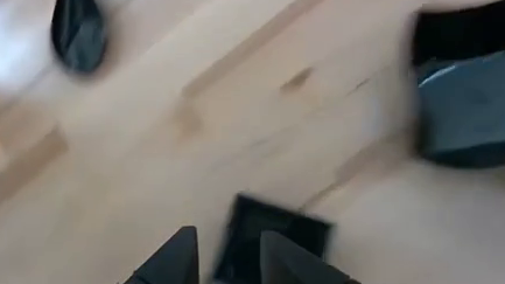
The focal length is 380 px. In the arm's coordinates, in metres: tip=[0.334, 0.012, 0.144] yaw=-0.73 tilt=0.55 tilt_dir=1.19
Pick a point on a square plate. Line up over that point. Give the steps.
Square plate: at (253, 228)
Spot straight below the gripper: (257, 243)
Offset right in the picture ~ -0.002 m
Offset up in the picture ~ 0.009 m
Picture right, in the arm's axes = (cos(yaw), sin(yaw)) = (cos(-0.73), sin(-0.73)) = (0.745, -0.667)
Picture up, in the arm's axes = (-sin(yaw), cos(yaw)) = (0.667, 0.745)
Move = offset right * picture right + offset up * picture up = -0.002 * (0.745, -0.667) + 0.009 * (0.667, 0.745) = (0.005, 0.008) m
New position = tip + move = (0.334, 0.012) + (0.005, 0.008) = (0.339, 0.020) m
Length of the move = sqrt(0.005**2 + 0.008**2) = 0.009 m
Lined up to begin with (within 0.02 m)? 0.009 < 0.02, so yes
